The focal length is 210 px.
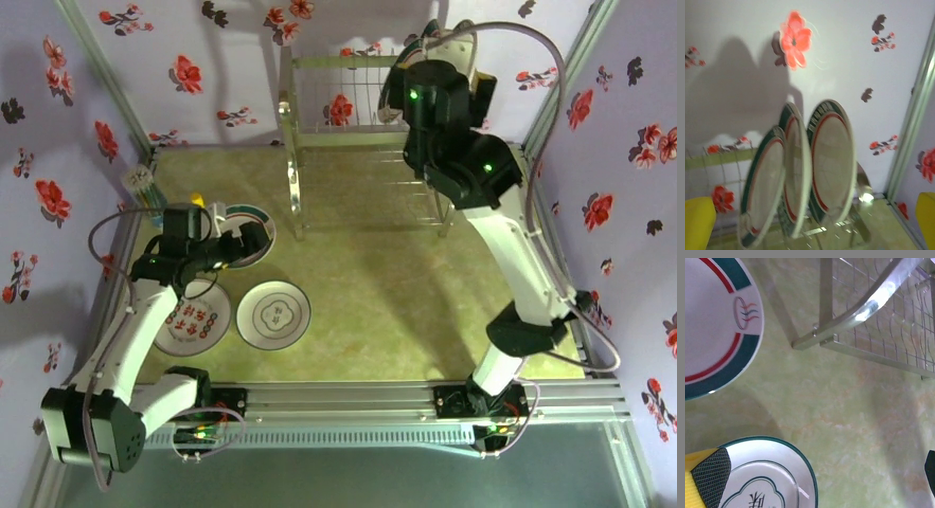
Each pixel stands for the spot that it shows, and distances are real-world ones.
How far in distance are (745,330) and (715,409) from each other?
0.099 meters

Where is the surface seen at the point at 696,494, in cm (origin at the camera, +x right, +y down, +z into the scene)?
(-4.3, 4.2, 8.0)

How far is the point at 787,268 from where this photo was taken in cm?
31.6

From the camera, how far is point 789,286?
0.315 meters

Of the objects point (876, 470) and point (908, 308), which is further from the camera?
point (908, 308)

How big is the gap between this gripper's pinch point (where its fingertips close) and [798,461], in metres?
0.192

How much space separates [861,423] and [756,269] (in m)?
0.297

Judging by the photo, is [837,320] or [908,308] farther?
[908,308]

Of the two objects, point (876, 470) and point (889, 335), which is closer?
point (876, 470)

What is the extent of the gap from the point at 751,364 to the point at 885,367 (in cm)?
28.5

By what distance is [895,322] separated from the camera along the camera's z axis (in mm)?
470

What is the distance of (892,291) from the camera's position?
183 mm

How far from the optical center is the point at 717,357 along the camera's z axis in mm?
237

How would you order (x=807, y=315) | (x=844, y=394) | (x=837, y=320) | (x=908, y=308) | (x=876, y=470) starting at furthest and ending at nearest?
1. (x=908, y=308)
2. (x=876, y=470)
3. (x=844, y=394)
4. (x=807, y=315)
5. (x=837, y=320)

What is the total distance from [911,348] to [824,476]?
14.86 inches

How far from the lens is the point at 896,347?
460mm

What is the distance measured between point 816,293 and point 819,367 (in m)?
0.126

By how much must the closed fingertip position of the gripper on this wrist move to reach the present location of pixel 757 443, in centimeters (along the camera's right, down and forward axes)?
(-6.9, 4.0, 14.8)

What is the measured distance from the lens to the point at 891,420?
0.417 metres

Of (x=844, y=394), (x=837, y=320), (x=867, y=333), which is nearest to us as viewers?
(x=837, y=320)

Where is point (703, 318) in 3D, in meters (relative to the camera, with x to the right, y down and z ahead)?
(-0.119, -0.072, 0.238)

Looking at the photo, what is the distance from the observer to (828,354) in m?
0.343

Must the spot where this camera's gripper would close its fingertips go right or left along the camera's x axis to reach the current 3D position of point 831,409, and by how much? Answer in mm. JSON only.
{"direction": "right", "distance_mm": 26}

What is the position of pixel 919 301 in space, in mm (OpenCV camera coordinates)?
(303, -225, 543)

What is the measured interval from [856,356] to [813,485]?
197 millimetres

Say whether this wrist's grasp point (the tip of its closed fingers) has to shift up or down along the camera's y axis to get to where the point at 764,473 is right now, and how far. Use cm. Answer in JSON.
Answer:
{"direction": "down", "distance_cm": 8.1}

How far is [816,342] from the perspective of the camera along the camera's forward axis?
274 mm
